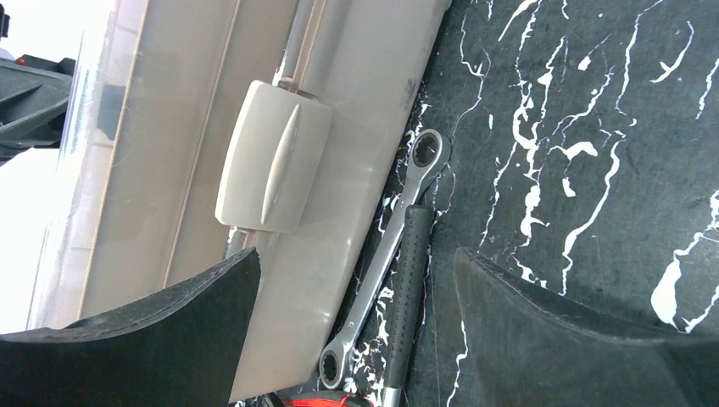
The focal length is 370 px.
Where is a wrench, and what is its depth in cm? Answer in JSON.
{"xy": [430, 150], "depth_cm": 27.9}
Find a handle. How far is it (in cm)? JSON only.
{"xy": [418, 214], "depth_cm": 25.8}
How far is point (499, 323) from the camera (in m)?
0.098
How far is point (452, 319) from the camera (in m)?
0.237
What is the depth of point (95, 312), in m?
0.231
